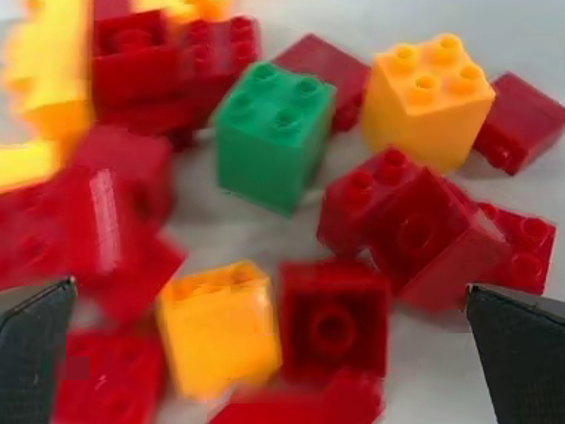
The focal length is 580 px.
In this picture, how far from the camera is the green block at (273, 129)? A rough figure will do.
Answer: 18cm
Tell me the distance from the camera to point (470, 162). A rough figure will do.
Answer: 22cm
Which is the closer of the two, point (8, 361) or point (559, 163)?
Answer: point (8, 361)
